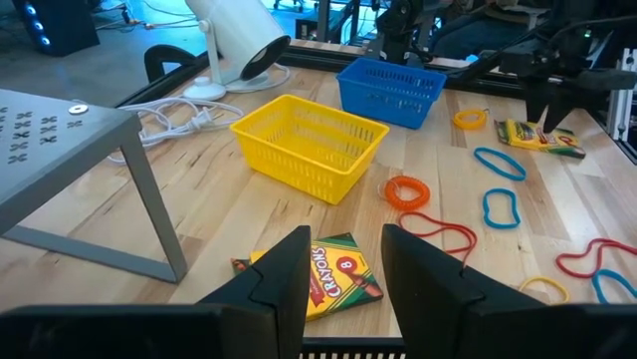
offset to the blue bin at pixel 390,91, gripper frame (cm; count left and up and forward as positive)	-9.0, 2.0, 38.7
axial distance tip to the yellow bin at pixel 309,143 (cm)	33.4
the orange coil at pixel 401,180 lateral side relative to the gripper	right
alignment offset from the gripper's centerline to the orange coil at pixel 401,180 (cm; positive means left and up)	-8.6, -7.5
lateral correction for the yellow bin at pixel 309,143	left
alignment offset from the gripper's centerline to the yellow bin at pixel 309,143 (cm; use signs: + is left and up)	2.7, -4.4
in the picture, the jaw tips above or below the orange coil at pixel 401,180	below
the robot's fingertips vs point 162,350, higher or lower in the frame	higher
